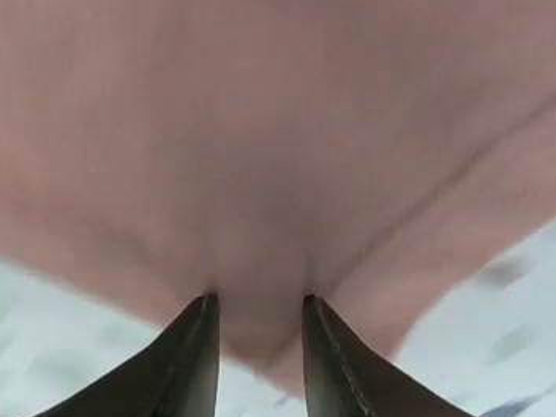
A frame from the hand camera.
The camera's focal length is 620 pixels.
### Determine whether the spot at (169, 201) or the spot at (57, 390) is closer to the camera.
spot at (169, 201)

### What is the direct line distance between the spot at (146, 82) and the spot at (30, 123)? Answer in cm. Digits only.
2.5

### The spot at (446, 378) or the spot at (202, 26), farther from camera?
spot at (446, 378)

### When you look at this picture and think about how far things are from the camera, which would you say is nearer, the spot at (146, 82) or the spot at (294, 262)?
spot at (146, 82)

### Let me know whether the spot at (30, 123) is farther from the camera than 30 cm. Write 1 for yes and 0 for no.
0

